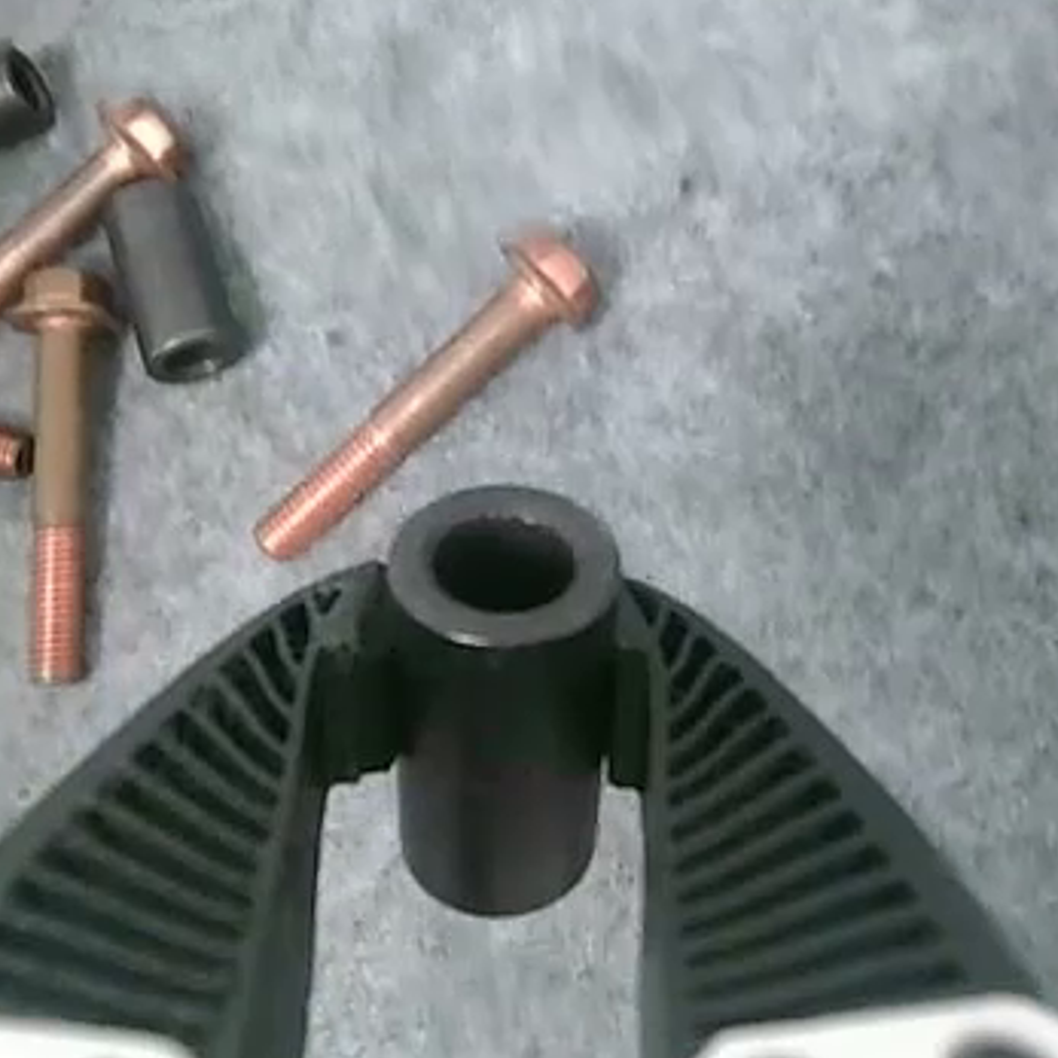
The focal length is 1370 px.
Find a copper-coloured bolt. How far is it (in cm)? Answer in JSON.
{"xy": [553, 291], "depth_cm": 23.5}
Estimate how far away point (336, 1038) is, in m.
0.220
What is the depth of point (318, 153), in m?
0.269
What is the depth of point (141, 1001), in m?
0.081
